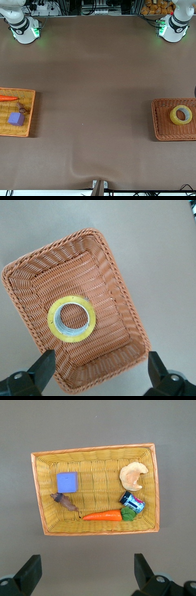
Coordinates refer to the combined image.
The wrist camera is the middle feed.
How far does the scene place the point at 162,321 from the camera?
434mm

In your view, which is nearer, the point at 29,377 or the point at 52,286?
the point at 29,377

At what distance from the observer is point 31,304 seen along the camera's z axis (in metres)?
0.40

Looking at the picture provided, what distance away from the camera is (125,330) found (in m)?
0.43

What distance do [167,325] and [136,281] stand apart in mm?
156

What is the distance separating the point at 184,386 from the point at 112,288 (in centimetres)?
31.7

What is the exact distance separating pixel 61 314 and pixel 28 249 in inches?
7.23

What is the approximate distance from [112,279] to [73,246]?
121 millimetres

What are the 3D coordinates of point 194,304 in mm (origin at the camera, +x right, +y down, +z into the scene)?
(279, 19, 431)

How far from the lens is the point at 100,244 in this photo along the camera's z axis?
35.6cm

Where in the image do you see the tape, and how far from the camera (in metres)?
[53, 318], 0.381 metres

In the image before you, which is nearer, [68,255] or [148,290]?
[68,255]

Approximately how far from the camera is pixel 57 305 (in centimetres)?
37.6

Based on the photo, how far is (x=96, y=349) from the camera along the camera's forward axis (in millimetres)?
436

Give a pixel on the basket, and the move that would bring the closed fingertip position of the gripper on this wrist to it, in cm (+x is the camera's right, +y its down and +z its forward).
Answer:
(114, 269), offset (3.5, -13.1, 20.1)

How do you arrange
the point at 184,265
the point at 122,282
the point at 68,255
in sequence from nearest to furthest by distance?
1. the point at 122,282
2. the point at 68,255
3. the point at 184,265

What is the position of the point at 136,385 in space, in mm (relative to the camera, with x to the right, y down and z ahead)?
(115, 259, 454)

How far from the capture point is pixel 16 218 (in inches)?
16.02

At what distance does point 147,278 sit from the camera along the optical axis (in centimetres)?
42.2
